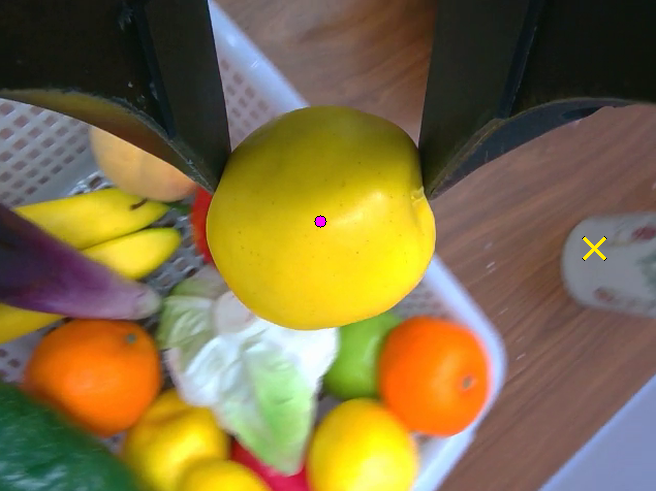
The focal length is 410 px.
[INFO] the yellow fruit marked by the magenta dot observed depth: 10.8 centimeters
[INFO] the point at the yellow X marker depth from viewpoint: 41.3 centimeters
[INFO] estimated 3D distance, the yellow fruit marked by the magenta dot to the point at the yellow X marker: 40.8 centimeters
